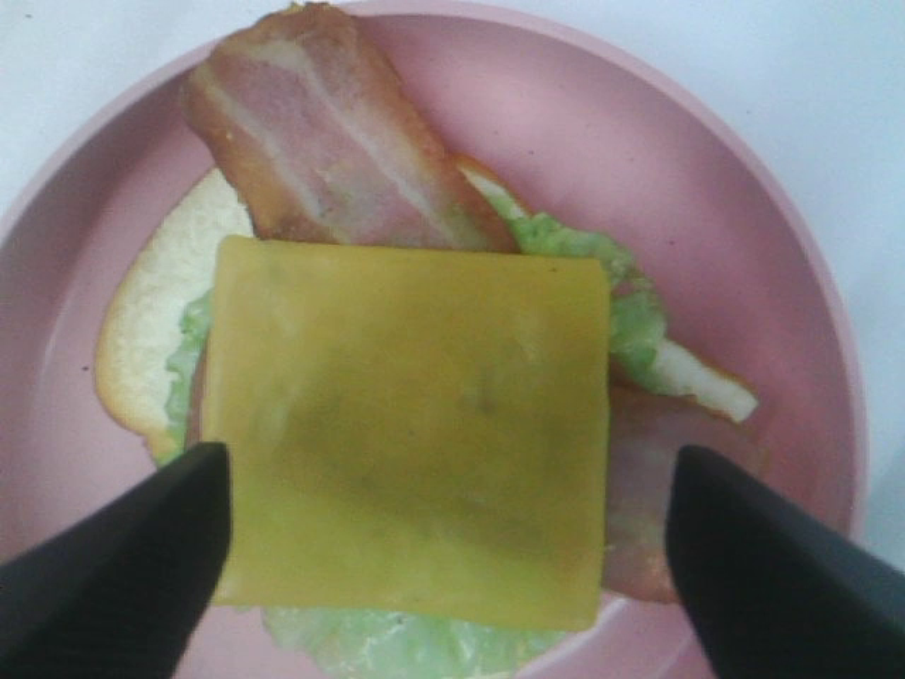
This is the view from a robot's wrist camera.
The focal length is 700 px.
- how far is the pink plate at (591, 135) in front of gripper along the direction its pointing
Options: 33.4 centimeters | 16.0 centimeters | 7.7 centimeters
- 7.7 centimeters
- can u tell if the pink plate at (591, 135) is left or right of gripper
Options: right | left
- right
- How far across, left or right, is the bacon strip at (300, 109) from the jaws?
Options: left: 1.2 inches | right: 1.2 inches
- left: 1.2 inches
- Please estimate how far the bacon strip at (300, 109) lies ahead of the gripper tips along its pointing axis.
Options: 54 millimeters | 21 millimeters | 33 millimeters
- 54 millimeters
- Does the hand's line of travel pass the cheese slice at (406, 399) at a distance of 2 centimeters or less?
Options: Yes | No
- Yes
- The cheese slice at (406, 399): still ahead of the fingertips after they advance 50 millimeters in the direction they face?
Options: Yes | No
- No
